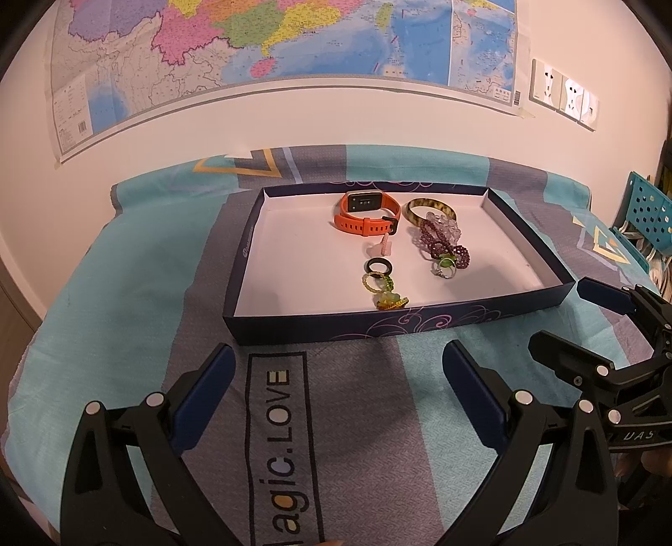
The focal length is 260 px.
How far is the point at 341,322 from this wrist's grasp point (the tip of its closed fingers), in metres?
0.025

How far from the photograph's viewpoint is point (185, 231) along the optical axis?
0.273 m

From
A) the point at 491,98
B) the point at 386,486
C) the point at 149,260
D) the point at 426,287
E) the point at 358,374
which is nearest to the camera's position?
the point at 386,486

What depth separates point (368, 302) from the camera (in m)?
0.195

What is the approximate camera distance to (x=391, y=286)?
0.202m

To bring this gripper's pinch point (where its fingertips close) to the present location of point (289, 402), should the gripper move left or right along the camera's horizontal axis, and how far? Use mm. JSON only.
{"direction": "left", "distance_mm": 29}

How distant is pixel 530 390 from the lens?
132 mm

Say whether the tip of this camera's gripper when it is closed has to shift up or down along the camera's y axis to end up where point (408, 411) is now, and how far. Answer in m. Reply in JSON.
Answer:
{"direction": "down", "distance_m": 0.049}

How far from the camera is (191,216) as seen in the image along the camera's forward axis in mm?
299

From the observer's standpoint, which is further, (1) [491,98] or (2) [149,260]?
(1) [491,98]

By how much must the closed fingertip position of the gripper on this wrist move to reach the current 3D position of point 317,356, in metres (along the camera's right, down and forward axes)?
(-0.013, 0.022, 0.033)

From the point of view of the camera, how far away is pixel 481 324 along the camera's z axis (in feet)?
0.586

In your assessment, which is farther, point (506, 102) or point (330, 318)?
point (506, 102)

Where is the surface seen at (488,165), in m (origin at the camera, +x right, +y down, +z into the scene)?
(0.265, -0.187, 0.372)

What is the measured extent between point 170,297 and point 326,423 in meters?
0.170

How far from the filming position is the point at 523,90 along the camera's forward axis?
0.282 meters

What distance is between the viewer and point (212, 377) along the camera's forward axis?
0.270 ft

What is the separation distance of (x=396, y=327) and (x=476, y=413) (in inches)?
3.87

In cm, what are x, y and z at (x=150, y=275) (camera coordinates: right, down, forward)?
(-19.3, 0.5, 21.5)

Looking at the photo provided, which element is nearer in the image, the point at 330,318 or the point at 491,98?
the point at 330,318

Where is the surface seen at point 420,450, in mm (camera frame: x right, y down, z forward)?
(47, 102, 116)

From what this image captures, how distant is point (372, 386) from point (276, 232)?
0.180 metres

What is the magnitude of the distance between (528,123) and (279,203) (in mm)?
471

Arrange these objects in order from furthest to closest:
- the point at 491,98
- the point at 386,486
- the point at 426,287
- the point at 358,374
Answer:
the point at 491,98, the point at 426,287, the point at 358,374, the point at 386,486

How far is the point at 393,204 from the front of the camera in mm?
278

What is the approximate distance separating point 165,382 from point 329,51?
1.373 feet

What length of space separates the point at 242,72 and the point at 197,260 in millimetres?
277
